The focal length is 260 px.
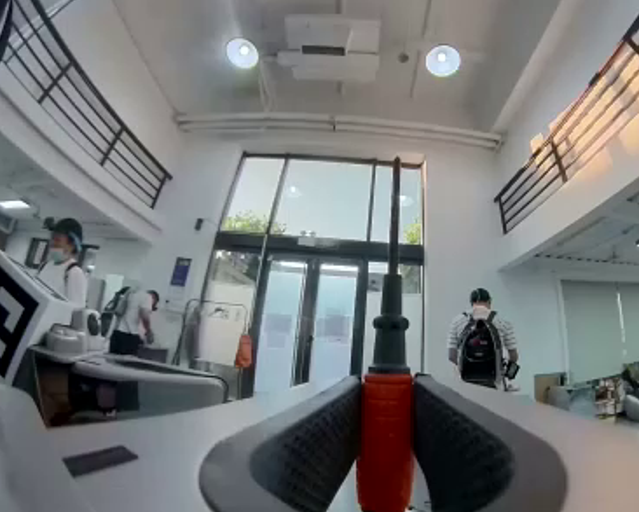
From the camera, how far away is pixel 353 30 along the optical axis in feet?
10.739

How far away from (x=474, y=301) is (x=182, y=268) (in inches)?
171.76

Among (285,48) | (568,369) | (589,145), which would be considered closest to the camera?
(589,145)

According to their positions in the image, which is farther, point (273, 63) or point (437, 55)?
point (273, 63)

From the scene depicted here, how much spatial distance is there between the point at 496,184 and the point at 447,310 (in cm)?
259.3

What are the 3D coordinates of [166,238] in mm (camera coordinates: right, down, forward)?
(-2740, -286, 4646)

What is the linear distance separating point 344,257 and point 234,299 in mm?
1910

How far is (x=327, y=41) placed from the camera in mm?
3197

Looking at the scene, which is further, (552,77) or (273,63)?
(273,63)

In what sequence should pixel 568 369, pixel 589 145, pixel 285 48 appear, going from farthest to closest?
pixel 285 48 > pixel 568 369 > pixel 589 145

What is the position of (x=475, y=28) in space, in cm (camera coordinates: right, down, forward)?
(244.9, -398.9, 311.0)

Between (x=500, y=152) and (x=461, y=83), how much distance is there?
1668 mm

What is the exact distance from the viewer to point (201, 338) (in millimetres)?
4095

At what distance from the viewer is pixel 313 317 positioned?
4.141 m

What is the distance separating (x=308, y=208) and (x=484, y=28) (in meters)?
4.539

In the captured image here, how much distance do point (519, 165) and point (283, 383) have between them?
16.774 feet

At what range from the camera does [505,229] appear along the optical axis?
145.15 inches

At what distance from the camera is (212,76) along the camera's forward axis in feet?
15.374

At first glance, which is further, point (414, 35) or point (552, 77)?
point (414, 35)

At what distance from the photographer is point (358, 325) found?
3980mm

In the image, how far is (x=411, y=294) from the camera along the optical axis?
157.11 inches

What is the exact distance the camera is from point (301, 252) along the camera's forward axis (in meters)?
4.468

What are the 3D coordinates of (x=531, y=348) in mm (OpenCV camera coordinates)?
(3200, 1526, 3137)
